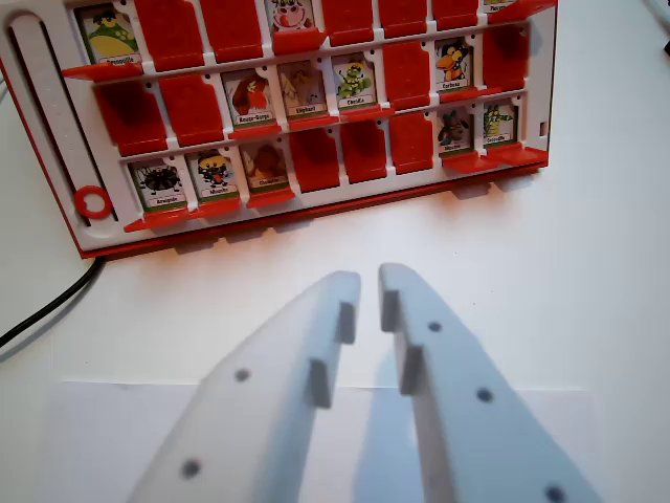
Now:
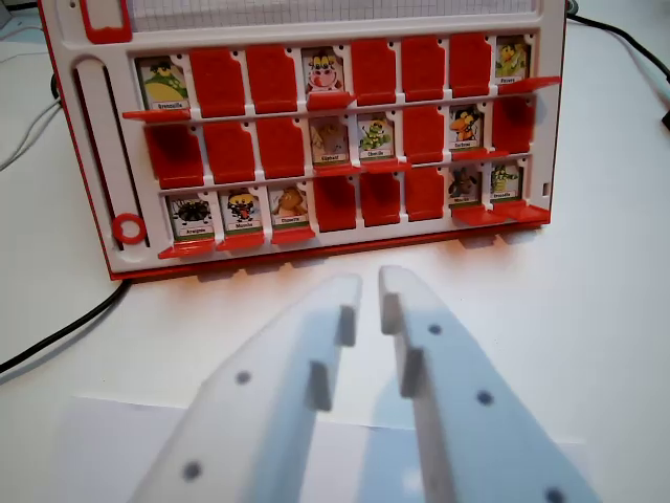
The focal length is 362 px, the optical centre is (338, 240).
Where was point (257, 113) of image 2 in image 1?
[217, 62]
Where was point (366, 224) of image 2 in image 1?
[351, 181]
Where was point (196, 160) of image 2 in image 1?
[156, 121]
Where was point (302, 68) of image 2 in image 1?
[264, 6]
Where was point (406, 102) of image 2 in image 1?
[385, 38]
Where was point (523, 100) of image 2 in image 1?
[516, 28]
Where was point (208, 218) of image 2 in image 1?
[179, 185]
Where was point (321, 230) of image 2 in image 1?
[303, 190]
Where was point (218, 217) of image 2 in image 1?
[188, 183]
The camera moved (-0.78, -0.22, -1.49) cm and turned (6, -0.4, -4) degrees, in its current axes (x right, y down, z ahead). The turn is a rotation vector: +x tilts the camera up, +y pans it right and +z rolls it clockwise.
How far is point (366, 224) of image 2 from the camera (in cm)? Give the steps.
In image 1: (351, 181)
Lens distortion: small
Without the rotation = (351, 181) rotated by (-6, 0.4, 4) degrees = (356, 220)
Disparity in x = 356 - 366 = -10 px
Pixels from centre = 356 - 338 = 18 px
Depth = (focal length * move right - pixels from centre * move ahead) / disparity = (362 * (-0.78) - 18 * (-1.49)) / (-10) = (-282.36 - (-26.82)) / (-10) = -255.54 / (-10) = 25.6 cm
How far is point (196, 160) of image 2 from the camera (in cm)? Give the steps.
In image 1: (156, 121)
Lens distortion: small
Without the rotation = (156, 121) rotated by (-6, 0.4, 4) degrees = (172, 150)
Disparity in x = 172 - 196 = -24 px
Pixels from centre = 172 - 338 = -166 px
Depth = (focal length * move right - pixels from centre * move ahead) / disparity = (362 * (-0.78) - (-166) * (-1.49)) / (-24) = (-282.36 - 247.34) / (-24) = -529.7 / (-24) = 22.1 cm
